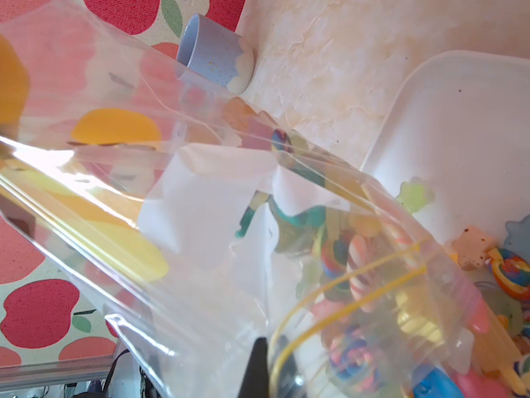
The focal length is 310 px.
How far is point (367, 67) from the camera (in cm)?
28.1
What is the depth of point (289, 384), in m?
0.074
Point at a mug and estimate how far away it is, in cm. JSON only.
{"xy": [214, 52], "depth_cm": 42.1}
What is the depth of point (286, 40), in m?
0.404
